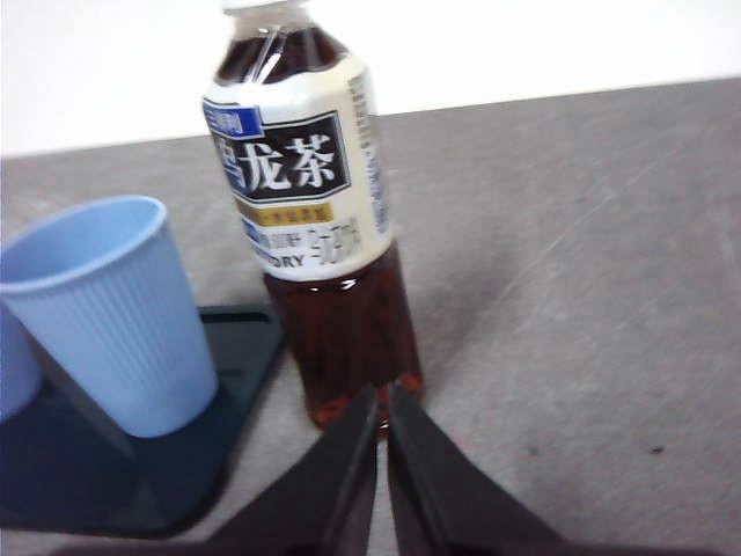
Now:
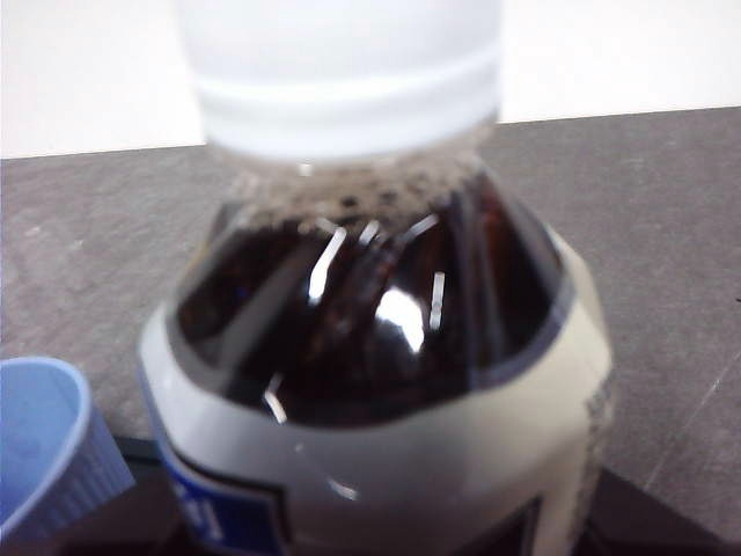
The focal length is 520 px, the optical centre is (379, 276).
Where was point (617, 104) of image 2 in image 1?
[513, 91]
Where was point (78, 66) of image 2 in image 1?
[66, 68]
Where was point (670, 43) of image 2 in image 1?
[548, 42]
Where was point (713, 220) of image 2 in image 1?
[569, 160]
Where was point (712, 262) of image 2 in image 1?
[564, 183]
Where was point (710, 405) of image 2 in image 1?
[547, 254]
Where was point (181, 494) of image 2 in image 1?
on the gripper
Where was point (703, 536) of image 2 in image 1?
on the gripper
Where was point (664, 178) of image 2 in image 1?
[540, 138]
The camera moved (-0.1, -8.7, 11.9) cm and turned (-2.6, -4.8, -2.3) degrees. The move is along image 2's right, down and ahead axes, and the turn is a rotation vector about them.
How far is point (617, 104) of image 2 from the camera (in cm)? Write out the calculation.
Same point in image 1: (513, 91)
Lens distortion: small
With the camera's turn undone = (513, 91) rotated by (2.6, 4.8, 2.3) degrees = (572, 65)
Disparity in x = 572 - 617 = -45 px
Pixels from centre = 572 - 379 = 193 px
Depth = (focal length * move right - pixels from centre * move ahead) / disparity = (520 * (-0.1) - 193 * 11.9) / (-45) = (-52 - 2296.7) / (-45) = -2348.7 / (-45) = 52.2 cm
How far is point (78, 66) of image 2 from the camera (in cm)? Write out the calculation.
Same point in image 1: (66, 68)
Lens distortion: small
With the camera's turn undone = (66, 68) rotated by (2.6, 4.8, 2.3) degrees = (126, 39)
Disparity in x = 126 - 78 = 48 px
Pixels from centre = 126 - 379 = -253 px
Depth = (focal length * move right - pixels from centre * move ahead) / disparity = (520 * (-0.1) - (-253) * 11.9) / 48 = (-52 - (-3010.7)) / 48 = 2958.7 / 48 = 61.6 cm
